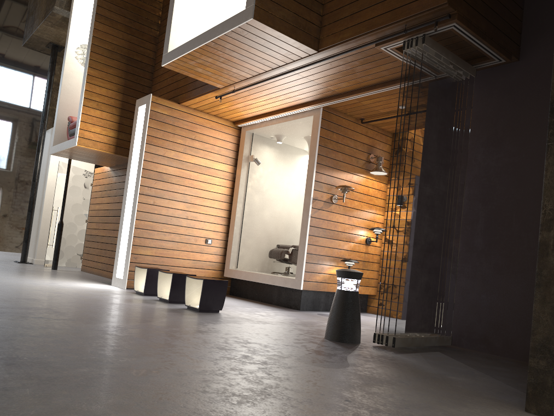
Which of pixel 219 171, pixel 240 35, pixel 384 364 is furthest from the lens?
pixel 219 171

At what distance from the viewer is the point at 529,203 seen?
4.83m

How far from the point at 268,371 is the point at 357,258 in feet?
16.3

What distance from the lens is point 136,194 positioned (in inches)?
298

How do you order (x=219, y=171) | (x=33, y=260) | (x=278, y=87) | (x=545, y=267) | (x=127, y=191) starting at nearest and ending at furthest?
(x=545, y=267) → (x=278, y=87) → (x=127, y=191) → (x=219, y=171) → (x=33, y=260)

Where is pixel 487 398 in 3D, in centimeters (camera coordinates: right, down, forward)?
(129, 116, 292)

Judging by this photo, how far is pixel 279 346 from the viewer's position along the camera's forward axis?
3918mm

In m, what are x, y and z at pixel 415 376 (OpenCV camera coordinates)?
(0.97, 1.17, 3.33)

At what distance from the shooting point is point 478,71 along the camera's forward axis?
5.52 meters

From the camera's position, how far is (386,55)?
5.39 meters

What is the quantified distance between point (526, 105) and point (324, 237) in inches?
129

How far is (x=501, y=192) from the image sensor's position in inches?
200

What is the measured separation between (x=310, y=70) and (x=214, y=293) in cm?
295

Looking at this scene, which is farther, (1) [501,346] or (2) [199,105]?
(2) [199,105]

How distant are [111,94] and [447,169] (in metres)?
6.03

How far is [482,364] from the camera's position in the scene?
163 inches

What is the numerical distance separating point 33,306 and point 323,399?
327 centimetres

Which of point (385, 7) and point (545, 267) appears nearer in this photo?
point (545, 267)

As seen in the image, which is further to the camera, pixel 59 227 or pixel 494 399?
pixel 59 227

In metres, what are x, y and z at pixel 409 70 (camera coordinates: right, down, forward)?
(1.29, -1.33, 4.77)

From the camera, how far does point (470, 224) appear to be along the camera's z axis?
527 cm

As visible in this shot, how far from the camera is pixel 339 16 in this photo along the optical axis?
5.33m

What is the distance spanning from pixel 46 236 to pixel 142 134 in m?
4.98
